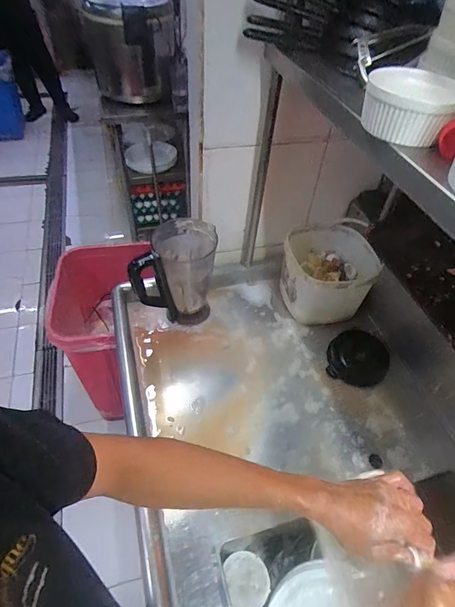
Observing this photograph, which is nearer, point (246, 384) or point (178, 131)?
point (246, 384)

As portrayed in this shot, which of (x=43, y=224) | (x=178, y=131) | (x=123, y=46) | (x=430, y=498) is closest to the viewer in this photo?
(x=430, y=498)

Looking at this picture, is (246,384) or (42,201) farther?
(42,201)

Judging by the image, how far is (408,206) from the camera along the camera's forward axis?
895mm

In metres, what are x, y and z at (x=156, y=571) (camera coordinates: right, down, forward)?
(-0.113, 0.427, 0.609)

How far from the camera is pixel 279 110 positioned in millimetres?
762

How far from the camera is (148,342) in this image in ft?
3.108

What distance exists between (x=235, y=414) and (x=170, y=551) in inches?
11.33

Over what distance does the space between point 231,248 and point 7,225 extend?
1904mm

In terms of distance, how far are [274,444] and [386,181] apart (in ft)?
2.226

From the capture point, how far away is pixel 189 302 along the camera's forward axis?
93.4 centimetres

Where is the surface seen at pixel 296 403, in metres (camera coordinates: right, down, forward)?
(0.157, 0.227, 0.872)

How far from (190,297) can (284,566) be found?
23.59 inches

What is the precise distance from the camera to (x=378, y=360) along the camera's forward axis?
94.3 cm

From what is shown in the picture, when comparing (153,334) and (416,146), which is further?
(153,334)

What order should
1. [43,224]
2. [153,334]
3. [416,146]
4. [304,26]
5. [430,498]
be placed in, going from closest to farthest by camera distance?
[416,146]
[304,26]
[430,498]
[153,334]
[43,224]

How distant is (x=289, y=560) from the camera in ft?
2.550

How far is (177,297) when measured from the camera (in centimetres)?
91.0

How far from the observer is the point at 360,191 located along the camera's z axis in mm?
972

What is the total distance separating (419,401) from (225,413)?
45.0cm

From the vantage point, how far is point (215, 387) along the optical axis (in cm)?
89.0

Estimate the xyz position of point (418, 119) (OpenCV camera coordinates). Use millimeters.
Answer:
(204, -197, 408)

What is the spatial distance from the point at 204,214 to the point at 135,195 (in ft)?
4.322
